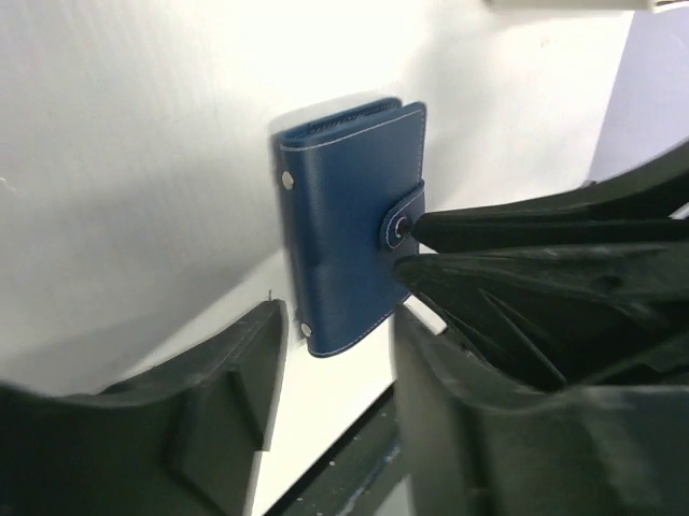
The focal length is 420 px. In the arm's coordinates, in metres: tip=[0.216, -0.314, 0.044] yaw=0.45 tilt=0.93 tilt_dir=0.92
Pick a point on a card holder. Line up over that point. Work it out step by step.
Card holder: at (352, 183)
Spot straight below the gripper: (268, 270)
Error right in the picture ≈ 0.035 m
Error up in the picture ≈ 0.031 m
Picture right, in the arm's axes = (cos(yaw), sin(yaw)) = (cos(0.45), sin(0.45)) = (0.900, 0.435)
Picture up, in the arm's axes = (-sin(yaw), cos(yaw)) = (-0.435, 0.900)
Move = error right · picture right + error up · picture up = 0.035 · (0.900, 0.435) + 0.031 · (-0.435, 0.900) = (0.018, 0.043) m
Goal = tip + move = (0.216, -0.314) + (0.018, 0.043) = (0.234, -0.271) m
Distance to move = √(0.018² + 0.043²) = 0.047 m
Lined up already (within 0.02 m)? 0.047 ≥ 0.02, so no
